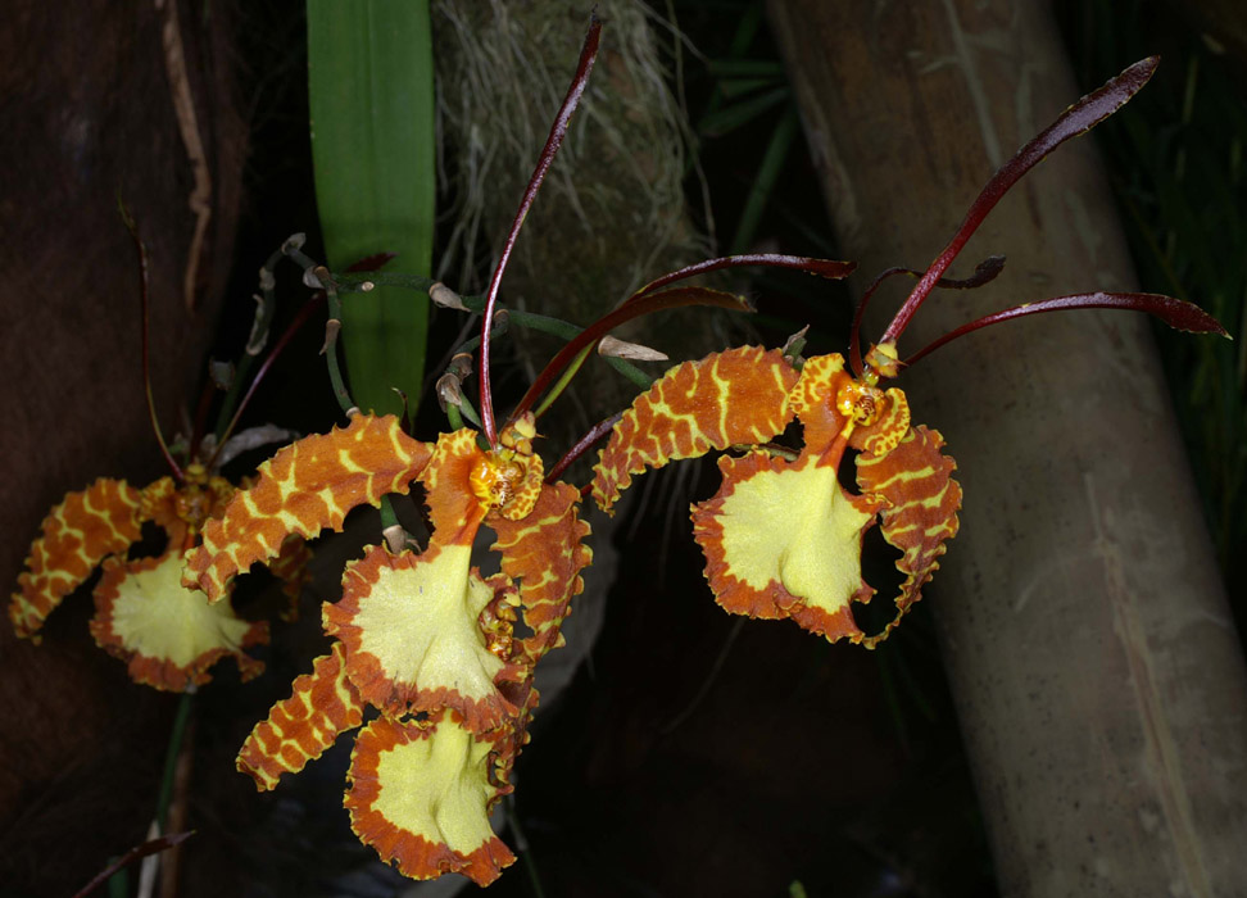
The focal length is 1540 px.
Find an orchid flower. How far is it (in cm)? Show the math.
Position in the image: (839, 412)
Edge pixels: (706, 561), (1152, 68)
Size in pixels = sqrt((1152 - 706)**2 + (561 - 68)**2) = 665 px
Real size ~ 13.4 cm
Distance from the camera = focal length * real size / size in pixels = 1540 * 13.4 / 665 = 31.0 cm
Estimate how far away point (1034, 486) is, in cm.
41.3
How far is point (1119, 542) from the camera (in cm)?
40.6
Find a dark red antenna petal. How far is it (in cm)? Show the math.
Position in the image: (526, 205)
Edge pixels: (492, 444), (592, 13)
Size in pixels = sqrt((592 - 492)**2 + (444 - 13)**2) = 442 px
Real size ~ 8.2 cm
Distance from the camera = focal length * real size / size in pixels = 1540 * 8.2 / 442 = 28.6 cm
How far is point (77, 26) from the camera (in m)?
0.383
